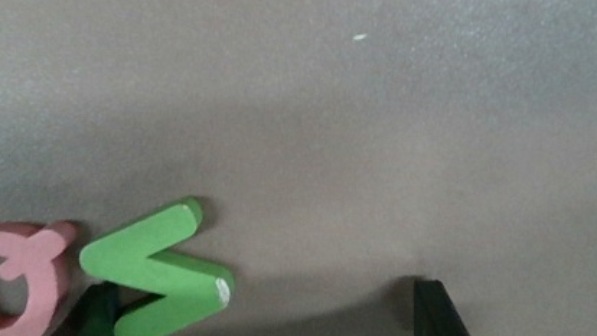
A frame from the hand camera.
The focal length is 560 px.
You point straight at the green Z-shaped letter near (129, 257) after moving 34 mm left and 20 mm up.
